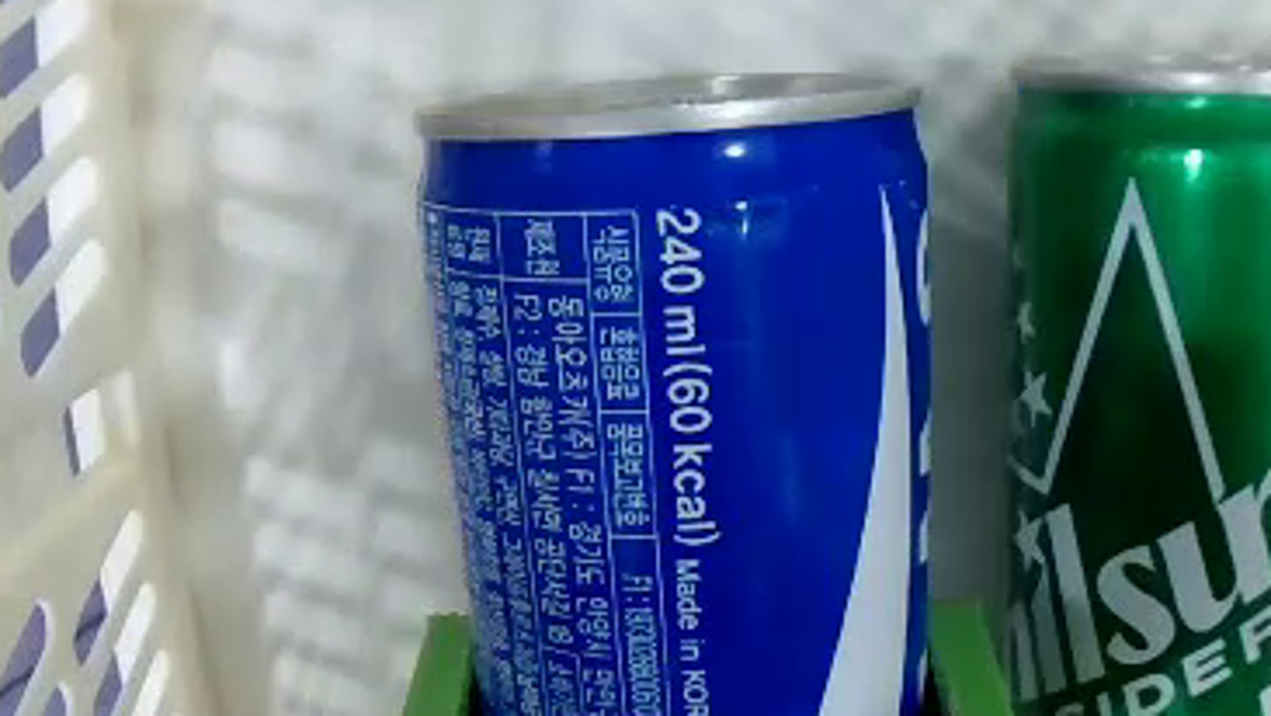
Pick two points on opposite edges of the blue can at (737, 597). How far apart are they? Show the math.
Physical span ≈ 4.5 cm
Edge pixels: (470, 597), (921, 597)
Span in the image = 921 - 470 = 451 px
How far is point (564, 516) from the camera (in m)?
0.114
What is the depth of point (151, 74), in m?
0.164
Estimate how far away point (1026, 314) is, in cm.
15.1
